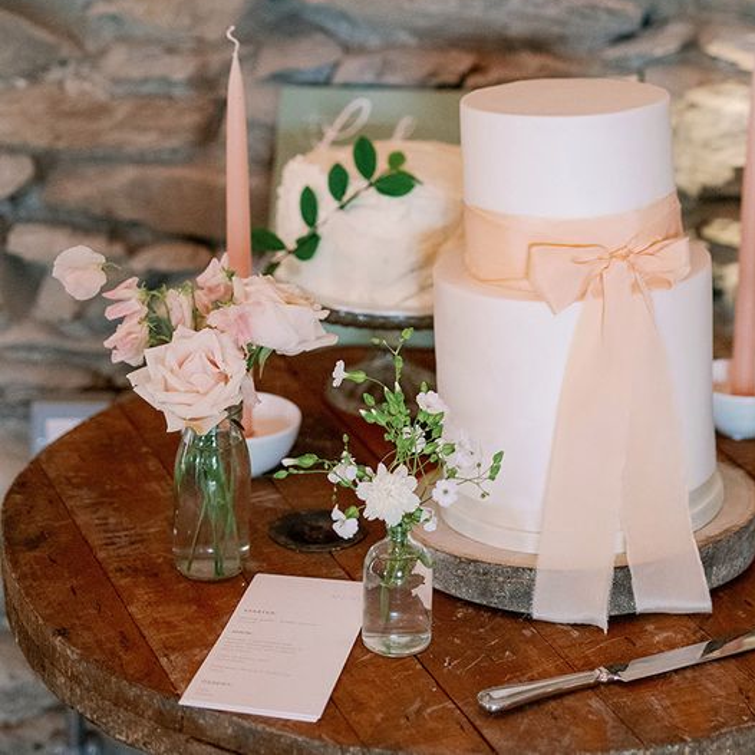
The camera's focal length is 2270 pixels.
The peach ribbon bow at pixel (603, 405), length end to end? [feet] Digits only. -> 0.9
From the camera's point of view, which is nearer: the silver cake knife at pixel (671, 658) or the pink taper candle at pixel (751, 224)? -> silver cake knife
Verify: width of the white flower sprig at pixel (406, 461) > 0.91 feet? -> No
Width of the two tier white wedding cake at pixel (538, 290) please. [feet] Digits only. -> 0.6
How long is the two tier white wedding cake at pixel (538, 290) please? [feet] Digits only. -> 1.2
